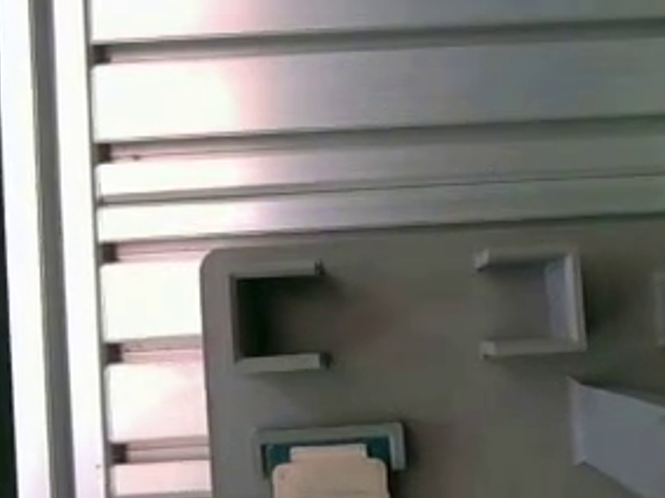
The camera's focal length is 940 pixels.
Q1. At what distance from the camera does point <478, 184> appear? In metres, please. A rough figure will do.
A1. 0.37 metres

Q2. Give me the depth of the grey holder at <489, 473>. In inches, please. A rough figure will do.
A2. 14 inches

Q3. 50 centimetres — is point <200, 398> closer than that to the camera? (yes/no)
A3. yes

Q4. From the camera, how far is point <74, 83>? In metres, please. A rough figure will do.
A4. 0.38 metres

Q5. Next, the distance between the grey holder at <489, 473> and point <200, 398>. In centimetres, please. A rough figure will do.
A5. 12 centimetres

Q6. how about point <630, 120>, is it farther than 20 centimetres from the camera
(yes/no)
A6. yes

